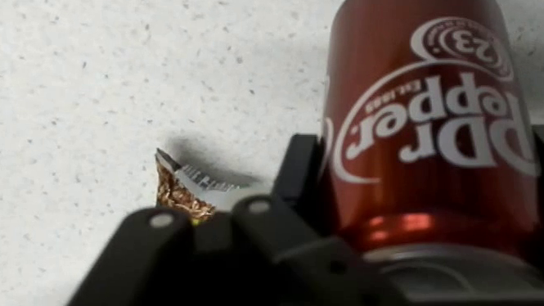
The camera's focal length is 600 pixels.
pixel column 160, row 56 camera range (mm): 262
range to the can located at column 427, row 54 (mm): 150
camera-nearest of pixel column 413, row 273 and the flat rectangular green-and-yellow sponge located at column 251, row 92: No flat rectangular green-and-yellow sponge visible.
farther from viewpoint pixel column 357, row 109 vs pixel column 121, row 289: pixel column 357, row 109
